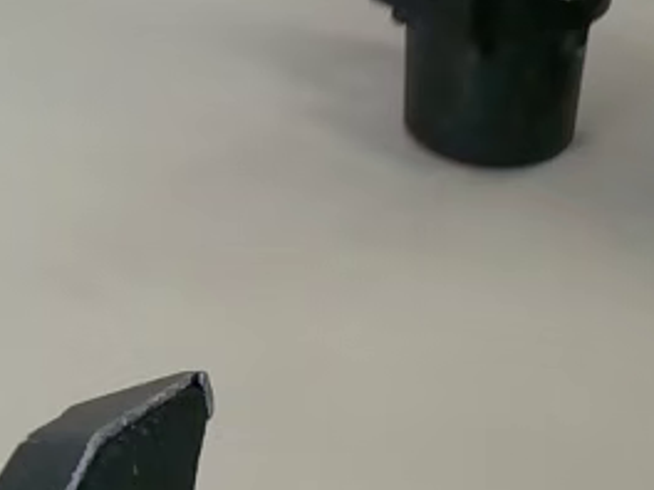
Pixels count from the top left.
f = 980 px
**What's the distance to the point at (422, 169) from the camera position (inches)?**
~10.1 inches

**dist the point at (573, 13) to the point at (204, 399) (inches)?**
~6.5 inches

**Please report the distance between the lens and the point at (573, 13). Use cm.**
~23.3 centimeters

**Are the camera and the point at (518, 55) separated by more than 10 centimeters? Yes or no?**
yes

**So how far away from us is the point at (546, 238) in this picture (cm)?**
~23.2 centimeters

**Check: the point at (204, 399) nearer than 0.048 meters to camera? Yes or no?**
no

